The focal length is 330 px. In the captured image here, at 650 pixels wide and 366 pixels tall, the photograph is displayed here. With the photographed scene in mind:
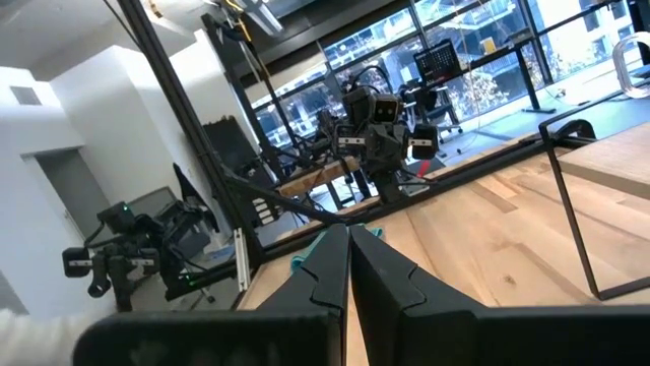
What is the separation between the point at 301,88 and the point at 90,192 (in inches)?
106.31

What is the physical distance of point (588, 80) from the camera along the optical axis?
396.1 cm

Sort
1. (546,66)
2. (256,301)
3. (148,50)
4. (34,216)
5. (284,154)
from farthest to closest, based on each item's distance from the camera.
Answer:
(546,66), (34,216), (284,154), (148,50), (256,301)

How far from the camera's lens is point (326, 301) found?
0.060 meters

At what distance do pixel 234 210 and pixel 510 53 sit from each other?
4351 millimetres

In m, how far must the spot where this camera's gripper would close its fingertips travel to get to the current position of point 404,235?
0.544

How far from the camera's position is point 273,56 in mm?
4085

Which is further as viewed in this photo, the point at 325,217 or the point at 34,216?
the point at 34,216

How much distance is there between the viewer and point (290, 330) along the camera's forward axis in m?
0.034

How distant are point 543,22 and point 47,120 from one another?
5717mm

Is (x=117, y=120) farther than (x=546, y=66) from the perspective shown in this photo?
No

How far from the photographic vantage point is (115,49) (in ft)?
11.555

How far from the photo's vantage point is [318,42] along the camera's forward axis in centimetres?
403.7

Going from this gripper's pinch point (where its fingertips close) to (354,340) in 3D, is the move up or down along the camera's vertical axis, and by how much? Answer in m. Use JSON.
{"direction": "down", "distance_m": 0.178}

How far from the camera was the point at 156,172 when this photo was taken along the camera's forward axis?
3.701m

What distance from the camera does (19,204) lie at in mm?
2918

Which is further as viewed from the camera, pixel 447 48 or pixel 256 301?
pixel 447 48

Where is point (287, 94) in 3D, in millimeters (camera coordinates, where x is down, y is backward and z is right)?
(-1105, -4160, -451)

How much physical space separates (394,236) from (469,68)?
13.284 feet

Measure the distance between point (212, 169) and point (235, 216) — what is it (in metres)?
0.124

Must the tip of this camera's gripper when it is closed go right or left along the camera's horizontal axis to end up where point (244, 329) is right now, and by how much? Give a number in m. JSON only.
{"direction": "left", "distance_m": 0.019}

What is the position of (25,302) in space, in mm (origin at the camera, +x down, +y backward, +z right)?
(987, -2681, -2440)

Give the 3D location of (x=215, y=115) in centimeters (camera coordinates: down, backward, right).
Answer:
(-82.1, -407.2, -133.2)

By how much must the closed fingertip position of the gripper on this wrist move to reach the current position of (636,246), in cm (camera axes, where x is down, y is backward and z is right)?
(5.2, -24.6, 32.9)

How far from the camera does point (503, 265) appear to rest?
421 mm

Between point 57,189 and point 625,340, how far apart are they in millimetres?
4382

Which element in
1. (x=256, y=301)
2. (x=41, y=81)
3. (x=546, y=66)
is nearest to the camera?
(x=256, y=301)
